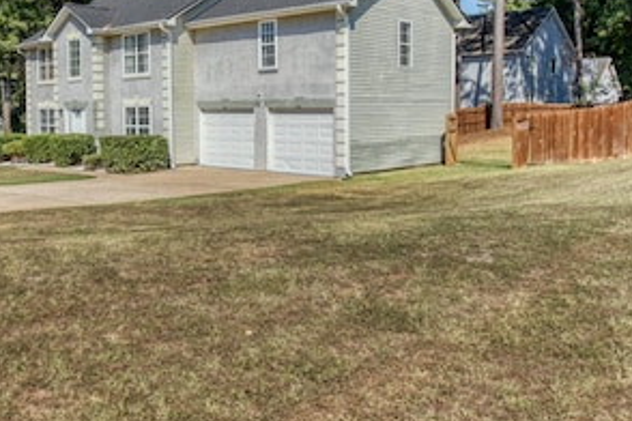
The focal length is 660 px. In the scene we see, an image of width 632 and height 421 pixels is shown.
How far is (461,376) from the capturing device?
4667mm

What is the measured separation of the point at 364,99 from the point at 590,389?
15625mm

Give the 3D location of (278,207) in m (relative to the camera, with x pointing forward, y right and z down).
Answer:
(12.60, -0.77, -0.09)

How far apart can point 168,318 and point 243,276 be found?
1.18 metres

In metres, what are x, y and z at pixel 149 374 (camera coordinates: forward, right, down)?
(4.56, -1.17, 1.13)

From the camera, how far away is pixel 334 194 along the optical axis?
15.2 metres

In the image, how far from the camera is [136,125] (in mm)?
23706

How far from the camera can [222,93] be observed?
21897 millimetres

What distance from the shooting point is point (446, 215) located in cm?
932

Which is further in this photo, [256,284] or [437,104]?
[437,104]

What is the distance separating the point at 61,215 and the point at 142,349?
6.72 meters

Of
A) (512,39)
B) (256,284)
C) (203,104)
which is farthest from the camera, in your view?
(512,39)

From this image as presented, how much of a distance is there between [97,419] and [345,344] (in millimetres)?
1911

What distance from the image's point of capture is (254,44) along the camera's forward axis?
2076 cm

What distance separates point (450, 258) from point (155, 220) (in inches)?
201

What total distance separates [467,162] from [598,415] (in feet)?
60.6

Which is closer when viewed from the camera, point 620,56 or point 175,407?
point 175,407

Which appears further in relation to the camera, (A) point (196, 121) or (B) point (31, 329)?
(A) point (196, 121)

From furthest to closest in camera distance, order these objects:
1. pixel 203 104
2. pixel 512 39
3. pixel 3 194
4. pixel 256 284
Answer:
pixel 512 39, pixel 203 104, pixel 3 194, pixel 256 284

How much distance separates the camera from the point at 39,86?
2802 centimetres

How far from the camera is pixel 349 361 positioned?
4.86 m

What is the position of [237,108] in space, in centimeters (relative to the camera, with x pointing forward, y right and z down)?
(2158, -269, -345)

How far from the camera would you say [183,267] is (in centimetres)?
670
